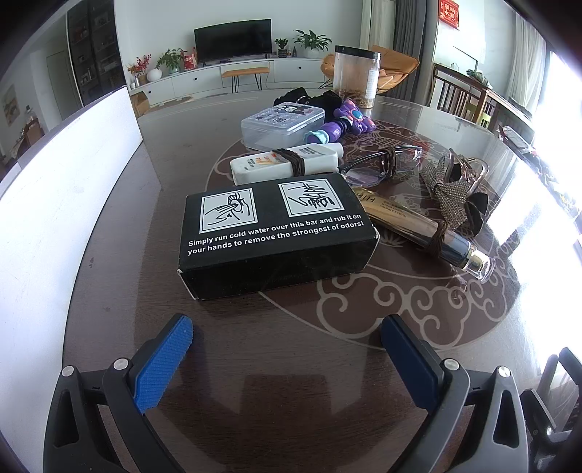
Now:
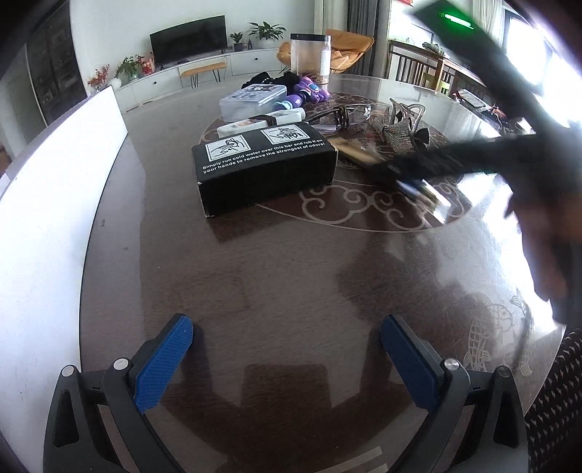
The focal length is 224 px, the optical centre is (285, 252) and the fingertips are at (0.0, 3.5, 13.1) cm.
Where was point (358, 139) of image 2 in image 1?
[404, 197]
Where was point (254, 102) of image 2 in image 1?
[282, 129]
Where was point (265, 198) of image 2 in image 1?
[272, 285]
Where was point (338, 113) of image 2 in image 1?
[384, 158]
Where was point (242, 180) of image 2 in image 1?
[239, 267]
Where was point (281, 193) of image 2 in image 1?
[294, 281]
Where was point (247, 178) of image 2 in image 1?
[246, 265]
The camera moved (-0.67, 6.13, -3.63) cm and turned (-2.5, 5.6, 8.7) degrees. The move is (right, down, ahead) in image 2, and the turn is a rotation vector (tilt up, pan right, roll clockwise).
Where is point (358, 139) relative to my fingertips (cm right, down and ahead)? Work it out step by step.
In image 1: (404, 197)
Lens distortion: too large to triangulate
Depth by eye ≈ 25.5 cm
Right of the camera ≈ 9.6 cm
Down from the camera ≈ -14.7 cm
Offset = (right, down, depth) − fingertips = (9.6, -14.7, 25.5) − (0.0, 3.5, 13.1) = (9.6, -18.2, 12.4) cm
Between the fingers? no
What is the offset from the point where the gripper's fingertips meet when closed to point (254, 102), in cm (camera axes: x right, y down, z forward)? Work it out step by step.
In image 1: (282, 129)
Lens distortion: too large to triangulate
Depth by eye ≈ 24.3 cm
Right of the camera ≈ -4.0 cm
Down from the camera ≈ -19.5 cm
Offset = (right, down, depth) − fingertips = (-4.0, -19.5, 24.3) − (0.0, 3.5, 13.1) = (-4.0, -23.0, 11.2) cm
Between the fingers? no
